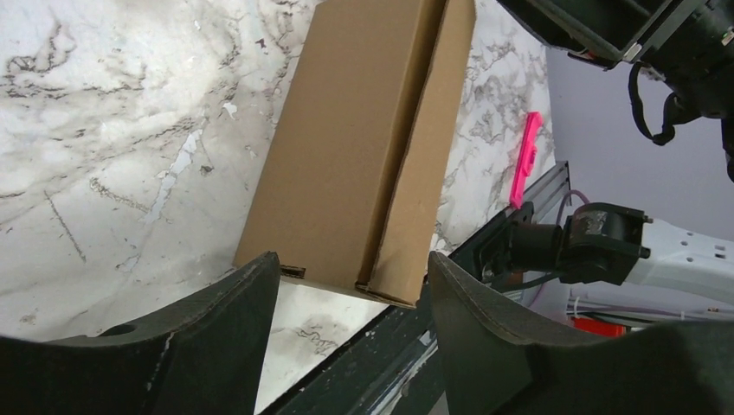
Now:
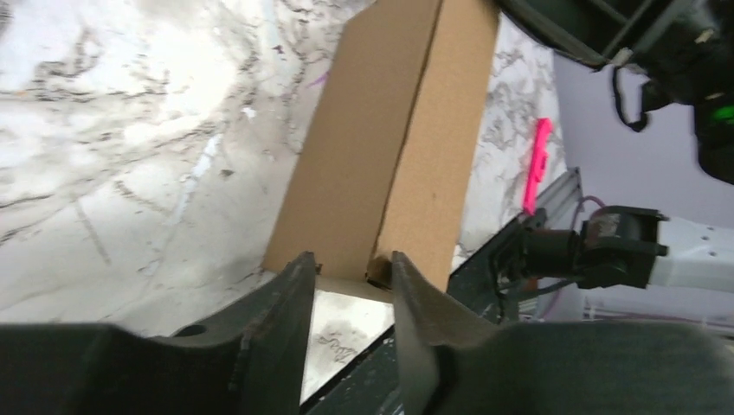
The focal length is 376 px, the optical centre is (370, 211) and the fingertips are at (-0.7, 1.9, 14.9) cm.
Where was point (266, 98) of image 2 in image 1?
[248, 93]
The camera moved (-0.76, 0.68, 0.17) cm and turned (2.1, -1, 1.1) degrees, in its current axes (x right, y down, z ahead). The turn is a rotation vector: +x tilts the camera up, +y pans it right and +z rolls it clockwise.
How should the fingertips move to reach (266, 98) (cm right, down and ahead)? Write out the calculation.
Same point in image 1: (248, 93)
Lens distortion: small
With the camera's turn undone = (248, 93) rotated by (-2.1, 1, -1.1) degrees = (254, 111)
Disparity in y = 111 − 98 = 13 px
Pixels from centre = 111 − 211 = -100 px
Depth = (focal length × move down − pixels from centre × move ahead) / disparity = (376 × 0.68 − (-100) × 0.17) / 13 = (255.68 − (-17)) / 13 = 272.68 / 13 = 21.0 cm
Right of the camera = (x − centre x) × depth / focal length = (266 − 370) × 21.0 / 376 = -5.8 cm
Down from the camera = (y − centre y) × depth / focal length = (98 − 211) × 21.0 / 376 = -6.3 cm
From the fingertips = (right, down, depth) − fingertips = (-5.8, -6.3, 21.0) − (-0.7, 1.9, 14.9) = (-5.1, -8.2, 6.1) cm
Between the fingers? no
